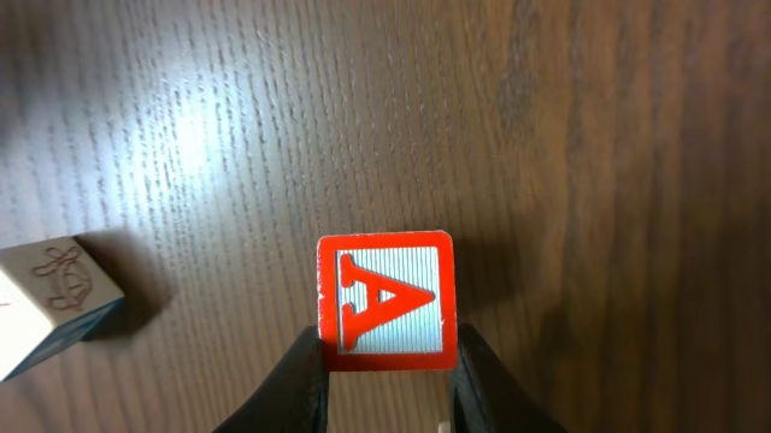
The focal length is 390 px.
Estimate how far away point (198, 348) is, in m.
0.144
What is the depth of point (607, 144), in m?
0.126
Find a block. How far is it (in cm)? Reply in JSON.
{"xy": [387, 271], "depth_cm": 8.6}
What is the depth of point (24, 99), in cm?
13.7
